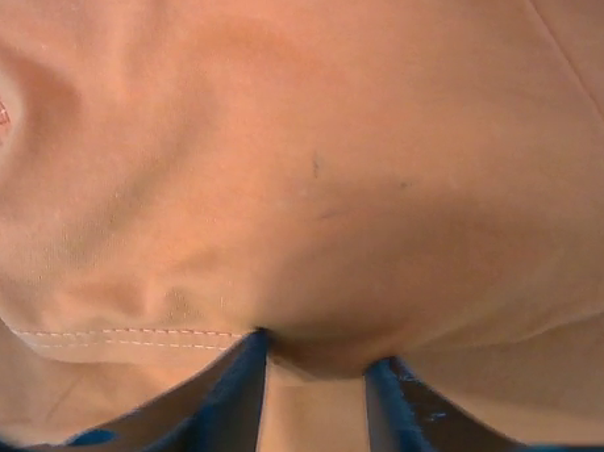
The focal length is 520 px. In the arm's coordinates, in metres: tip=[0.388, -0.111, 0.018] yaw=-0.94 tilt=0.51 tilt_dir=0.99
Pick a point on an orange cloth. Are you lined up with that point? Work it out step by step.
Orange cloth: at (478, 172)
Going straight down, the gripper lands at: (314, 345)
Error right in the image: about 0.041 m
Error up in the image: about 0.052 m
Image right, in the arm's axes = (cos(yaw), sin(yaw)) = (cos(-0.94), sin(-0.94)) = (0.590, -0.808)
Image up, in the arm's axes = (-sin(yaw), cos(yaw)) = (0.808, 0.590)
Move = error right * image right + error up * image up = 0.041 * (0.590, -0.808) + 0.052 * (0.808, 0.590) = (0.066, -0.002) m
Goal = tip + move = (0.388, -0.111) + (0.066, -0.002) = (0.454, -0.113) m
Length of the move = sqrt(0.066^2 + (-0.002)^2) = 0.066 m
Lined up (within 0.02 m)? 0.066 >= 0.02, so no
